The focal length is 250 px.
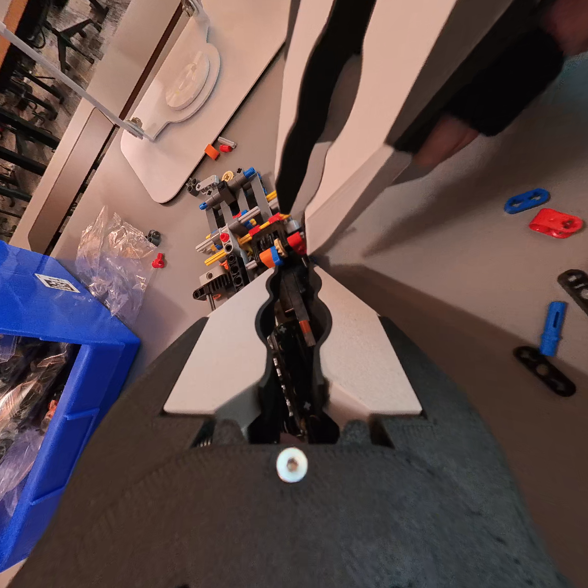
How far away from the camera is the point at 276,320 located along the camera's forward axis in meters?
0.154

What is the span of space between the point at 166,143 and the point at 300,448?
32.6 cm

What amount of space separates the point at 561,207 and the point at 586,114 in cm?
4.6

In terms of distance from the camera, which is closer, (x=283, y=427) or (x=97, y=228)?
(x=283, y=427)

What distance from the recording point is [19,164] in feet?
4.520

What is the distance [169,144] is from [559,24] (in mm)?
302

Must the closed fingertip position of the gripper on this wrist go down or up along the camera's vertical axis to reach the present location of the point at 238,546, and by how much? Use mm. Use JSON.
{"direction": "down", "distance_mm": 56}

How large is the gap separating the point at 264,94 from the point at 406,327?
0.228m

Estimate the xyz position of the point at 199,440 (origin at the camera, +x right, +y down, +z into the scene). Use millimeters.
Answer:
(-22, 35, 58)

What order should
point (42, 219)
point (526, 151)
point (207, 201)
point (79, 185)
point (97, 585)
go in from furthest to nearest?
point (42, 219), point (79, 185), point (207, 201), point (526, 151), point (97, 585)

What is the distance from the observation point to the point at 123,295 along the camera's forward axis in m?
0.261

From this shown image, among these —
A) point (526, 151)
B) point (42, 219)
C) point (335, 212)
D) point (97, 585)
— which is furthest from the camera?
point (42, 219)

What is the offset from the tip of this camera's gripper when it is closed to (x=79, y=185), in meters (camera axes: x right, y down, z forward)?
(-0.318, -0.146, 0.215)

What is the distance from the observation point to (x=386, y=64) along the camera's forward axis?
6.9 cm

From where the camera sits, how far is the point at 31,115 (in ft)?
9.651

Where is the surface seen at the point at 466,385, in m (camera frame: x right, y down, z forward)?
(0.084, 0.044, 0.120)

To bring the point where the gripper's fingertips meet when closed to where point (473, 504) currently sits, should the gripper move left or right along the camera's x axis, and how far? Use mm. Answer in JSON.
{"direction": "right", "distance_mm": 32}

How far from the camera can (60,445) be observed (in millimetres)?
196

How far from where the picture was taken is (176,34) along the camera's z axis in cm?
30.4

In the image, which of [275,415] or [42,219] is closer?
[275,415]

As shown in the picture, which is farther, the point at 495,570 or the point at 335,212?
the point at 335,212

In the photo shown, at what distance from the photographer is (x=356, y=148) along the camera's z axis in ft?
0.270

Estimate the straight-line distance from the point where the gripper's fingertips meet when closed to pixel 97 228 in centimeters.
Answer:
27.8

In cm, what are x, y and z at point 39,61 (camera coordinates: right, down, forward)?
(-18.7, -17.0, 18.1)

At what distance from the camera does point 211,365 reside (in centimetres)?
7.5

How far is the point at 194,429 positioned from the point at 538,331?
14.5cm

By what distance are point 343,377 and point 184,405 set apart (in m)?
0.044
